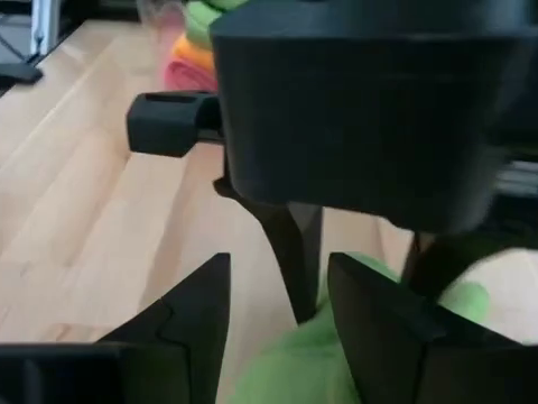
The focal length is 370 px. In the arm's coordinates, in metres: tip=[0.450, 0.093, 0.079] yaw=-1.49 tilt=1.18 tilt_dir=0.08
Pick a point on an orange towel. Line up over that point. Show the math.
Orange towel: pixel (187, 51)
Going straight down, the gripper lands at: (270, 373)
Error right in the picture ≈ -0.059 m
Error up in the picture ≈ 0.209 m
Picture right, in the arm's axes = (cos(yaw), sin(yaw)) = (cos(-1.49), sin(-1.49)) = (0.081, -0.997)
Picture up, in the arm's axes = (-sin(yaw), cos(yaw)) = (0.997, 0.081)
Move = error right × picture right + error up × picture up = -0.059 × (0.081, -0.997) + 0.209 × (0.997, 0.081) = (0.204, 0.076) m
Goal = tip + move = (0.450, 0.093) + (0.204, 0.076) = (0.654, 0.169) m
Length of the move = √(0.204² + 0.076²) = 0.218 m
Lined up before the move (within 0.02 m)? 0.218 ≥ 0.02, so no
